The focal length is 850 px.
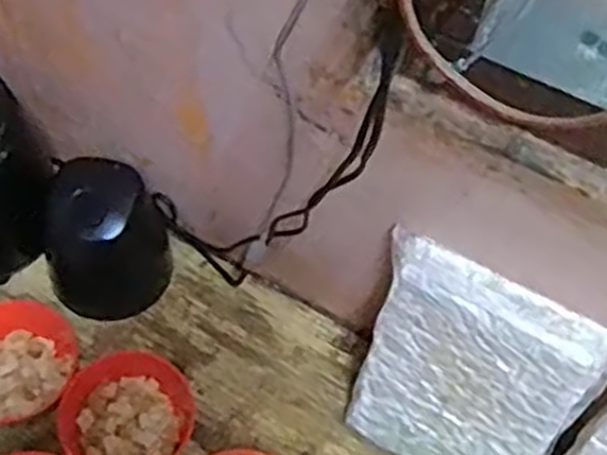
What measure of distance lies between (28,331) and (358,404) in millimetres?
299

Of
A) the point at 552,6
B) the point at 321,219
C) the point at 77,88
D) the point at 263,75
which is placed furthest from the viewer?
the point at 77,88

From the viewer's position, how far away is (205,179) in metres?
0.735

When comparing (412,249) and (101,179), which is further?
(101,179)

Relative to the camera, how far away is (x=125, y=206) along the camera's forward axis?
2.343 ft

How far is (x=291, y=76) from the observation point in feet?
1.840

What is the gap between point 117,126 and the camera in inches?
29.66

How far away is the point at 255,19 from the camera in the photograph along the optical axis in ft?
1.761

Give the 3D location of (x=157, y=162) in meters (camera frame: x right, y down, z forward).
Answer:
(-0.133, -0.059, 0.770)

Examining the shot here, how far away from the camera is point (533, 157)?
50.9cm

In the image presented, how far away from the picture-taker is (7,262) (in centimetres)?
76.6

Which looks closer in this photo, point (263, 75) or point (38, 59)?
point (263, 75)

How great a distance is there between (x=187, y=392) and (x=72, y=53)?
304mm

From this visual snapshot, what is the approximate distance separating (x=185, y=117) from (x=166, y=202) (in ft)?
0.456

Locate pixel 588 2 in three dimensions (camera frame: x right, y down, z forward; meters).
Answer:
(0.170, -0.134, 0.515)

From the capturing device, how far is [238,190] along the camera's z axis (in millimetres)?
713

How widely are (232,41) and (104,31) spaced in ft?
0.434

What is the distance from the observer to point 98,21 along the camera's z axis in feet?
2.116

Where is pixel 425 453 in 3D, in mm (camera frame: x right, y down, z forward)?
(102, 190, 709)

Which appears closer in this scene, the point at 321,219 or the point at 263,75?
the point at 263,75

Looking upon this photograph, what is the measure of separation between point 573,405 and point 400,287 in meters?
0.148

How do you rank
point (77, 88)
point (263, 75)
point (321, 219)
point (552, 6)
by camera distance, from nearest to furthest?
point (552, 6)
point (263, 75)
point (321, 219)
point (77, 88)

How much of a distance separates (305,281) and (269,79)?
0.225m
